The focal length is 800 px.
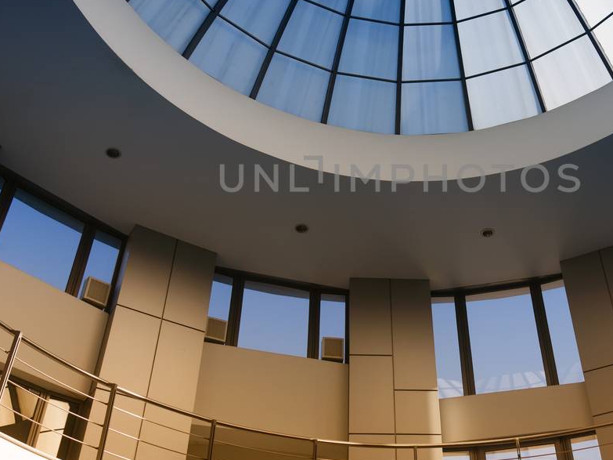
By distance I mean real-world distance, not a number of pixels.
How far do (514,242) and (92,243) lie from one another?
8332mm

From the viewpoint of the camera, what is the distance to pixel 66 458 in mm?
13617

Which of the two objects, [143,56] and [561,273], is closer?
[143,56]

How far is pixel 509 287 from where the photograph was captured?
1727 cm

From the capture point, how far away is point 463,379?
16.3 meters

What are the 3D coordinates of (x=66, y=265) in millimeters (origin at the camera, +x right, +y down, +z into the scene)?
(-4361, 620, 15386)

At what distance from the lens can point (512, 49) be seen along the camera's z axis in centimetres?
1480

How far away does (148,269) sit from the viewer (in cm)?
1585

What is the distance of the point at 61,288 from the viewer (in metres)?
15.0

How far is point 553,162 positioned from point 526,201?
1.17 m

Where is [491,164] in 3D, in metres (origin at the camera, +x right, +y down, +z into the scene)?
(3.41, -1.21, 14.43)

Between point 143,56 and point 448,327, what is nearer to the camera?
point 143,56

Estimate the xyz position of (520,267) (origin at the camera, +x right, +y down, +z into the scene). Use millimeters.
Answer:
(4580, 811, 16827)

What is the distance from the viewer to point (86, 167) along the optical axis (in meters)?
14.8

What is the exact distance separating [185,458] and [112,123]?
5755mm

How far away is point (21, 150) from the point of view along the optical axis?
14.5 meters

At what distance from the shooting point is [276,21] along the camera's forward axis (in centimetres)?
1492

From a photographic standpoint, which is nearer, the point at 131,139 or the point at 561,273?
the point at 131,139

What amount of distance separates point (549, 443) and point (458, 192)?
4.98 meters

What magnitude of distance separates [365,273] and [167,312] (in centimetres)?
425

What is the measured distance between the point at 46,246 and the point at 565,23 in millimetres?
10384
